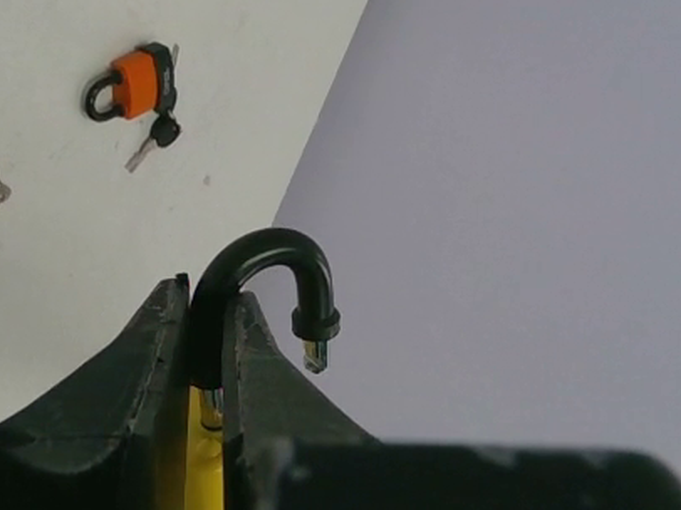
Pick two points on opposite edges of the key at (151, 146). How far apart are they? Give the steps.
Real size: about 5.1 cm
Edges: (133, 172), (172, 120)
Apparent size = sqrt((172 - 133)^2 + (172 - 120)^2) = 65 px
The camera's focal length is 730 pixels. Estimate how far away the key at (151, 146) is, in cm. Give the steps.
Distance = focal length * real size / apparent size = 730 * 5.1 / 65 = 57.3 cm
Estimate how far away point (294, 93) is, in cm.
75.6
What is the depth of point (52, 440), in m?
0.07
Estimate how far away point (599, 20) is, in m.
0.77
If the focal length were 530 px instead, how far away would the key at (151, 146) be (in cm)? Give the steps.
Distance = focal length * real size / apparent size = 530 * 5.1 / 65 = 41.6 cm
